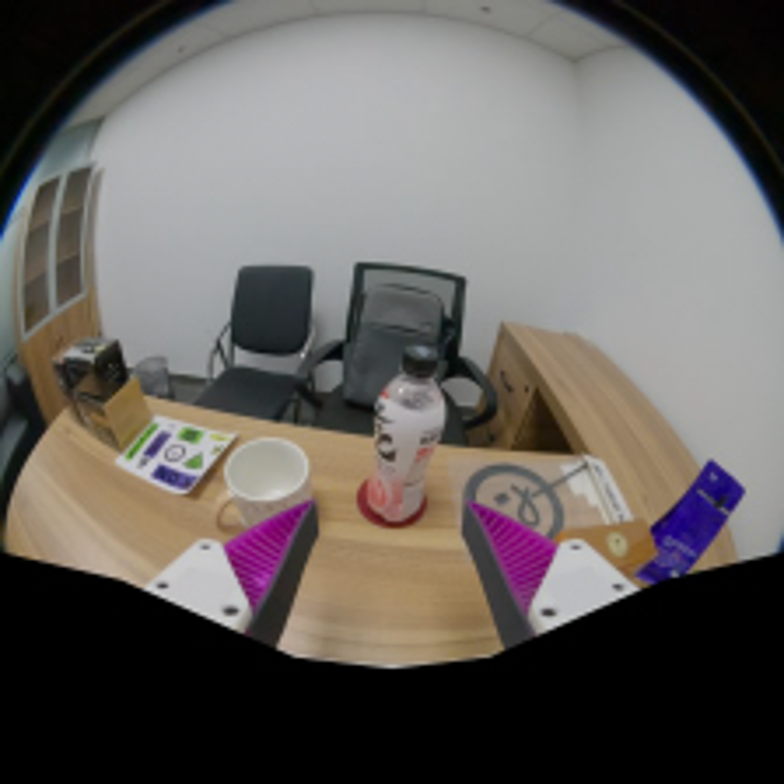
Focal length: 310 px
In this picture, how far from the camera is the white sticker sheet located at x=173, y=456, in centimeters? 36.8
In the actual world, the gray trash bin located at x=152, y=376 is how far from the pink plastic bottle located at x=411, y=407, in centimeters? 183.5
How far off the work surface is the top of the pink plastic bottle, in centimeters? 21.3
